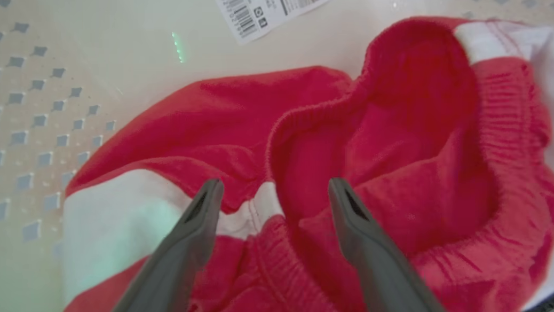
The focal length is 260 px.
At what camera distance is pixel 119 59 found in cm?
16.5

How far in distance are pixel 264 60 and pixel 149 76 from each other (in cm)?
8.0

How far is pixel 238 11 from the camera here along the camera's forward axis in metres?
0.168

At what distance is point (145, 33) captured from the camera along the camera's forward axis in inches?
6.39

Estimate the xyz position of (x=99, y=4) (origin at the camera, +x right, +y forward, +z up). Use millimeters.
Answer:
(-104, 148, 89)

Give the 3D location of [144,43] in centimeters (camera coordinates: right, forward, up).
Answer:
(-8.5, 16.5, 7.3)

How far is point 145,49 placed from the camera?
16.7 cm

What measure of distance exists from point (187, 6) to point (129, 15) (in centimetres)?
3.5

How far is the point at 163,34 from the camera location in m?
0.165

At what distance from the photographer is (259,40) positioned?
180 mm

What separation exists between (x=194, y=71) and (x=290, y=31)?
0.072 m

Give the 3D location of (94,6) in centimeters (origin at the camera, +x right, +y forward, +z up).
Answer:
(-10.7, 14.7, 8.8)

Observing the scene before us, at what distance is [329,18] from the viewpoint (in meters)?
0.181

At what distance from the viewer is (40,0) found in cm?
13.4

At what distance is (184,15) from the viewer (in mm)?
163

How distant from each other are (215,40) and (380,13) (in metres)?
0.117
